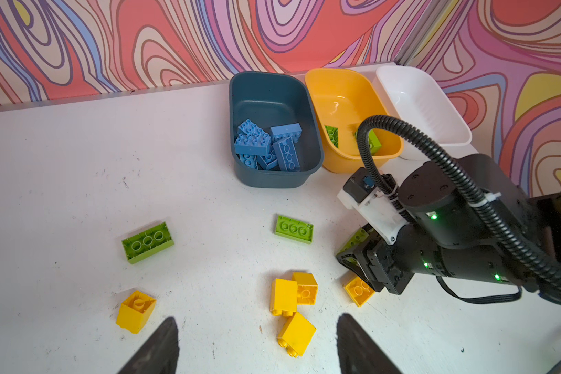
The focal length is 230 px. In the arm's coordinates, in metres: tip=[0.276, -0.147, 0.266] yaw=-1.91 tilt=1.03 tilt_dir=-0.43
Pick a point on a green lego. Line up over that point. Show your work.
Green lego: pixel (295, 230)
Going straight down, the gripper lands at: (223, 348)
Offset right in the image: about 0.110 m
Offset up in the image: about 0.162 m
Image right, in the arm's axes = (cos(yaw), sin(yaw)) = (cos(-1.91), sin(-1.91)) = (-0.333, -0.943)
Image up, in the arm's axes = (-sin(yaw), cos(yaw)) = (0.943, -0.333)
Move = offset right * image right + offset up * image up = 0.110 * (-0.333, -0.943) + 0.162 * (0.943, -0.333) = (0.116, -0.158) m
Target = tip + move = (0.276, -0.147) + (0.116, -0.158) = (0.392, -0.305) m
Length of the move = sqrt(0.116^2 + (-0.158)^2) = 0.196 m
Lined up before moving (within 0.02 m)? 0.196 >= 0.02, so no
